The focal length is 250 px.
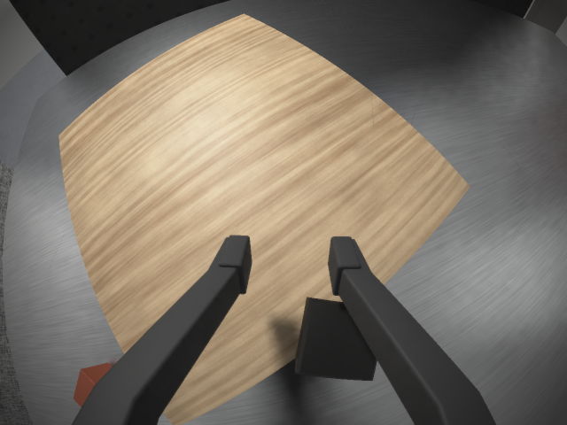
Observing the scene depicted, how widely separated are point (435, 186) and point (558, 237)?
0.494 ft

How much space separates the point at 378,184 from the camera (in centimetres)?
14.4

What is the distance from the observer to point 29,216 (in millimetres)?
154

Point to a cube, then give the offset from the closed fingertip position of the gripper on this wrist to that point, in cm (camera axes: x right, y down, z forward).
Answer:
(332, 343), offset (1.7, 3.6, -1.3)

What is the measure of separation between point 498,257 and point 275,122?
0.182 m

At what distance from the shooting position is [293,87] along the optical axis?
17.4 cm

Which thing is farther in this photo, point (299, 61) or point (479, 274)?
point (299, 61)

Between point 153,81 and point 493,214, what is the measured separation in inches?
12.05

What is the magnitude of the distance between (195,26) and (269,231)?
26.3cm

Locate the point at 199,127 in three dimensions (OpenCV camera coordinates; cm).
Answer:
(-6.0, -6.2, 16.6)

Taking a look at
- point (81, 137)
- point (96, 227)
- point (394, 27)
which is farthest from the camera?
point (394, 27)

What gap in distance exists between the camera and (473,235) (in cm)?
13.0

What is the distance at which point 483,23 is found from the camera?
234 millimetres

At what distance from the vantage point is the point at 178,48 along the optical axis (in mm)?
207

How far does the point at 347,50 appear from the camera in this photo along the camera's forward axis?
0.190 m

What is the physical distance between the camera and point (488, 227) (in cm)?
13.1

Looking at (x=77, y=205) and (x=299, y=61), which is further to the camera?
(x=299, y=61)

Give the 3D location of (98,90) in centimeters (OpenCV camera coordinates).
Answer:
(-20.4, -13.5, 19.9)
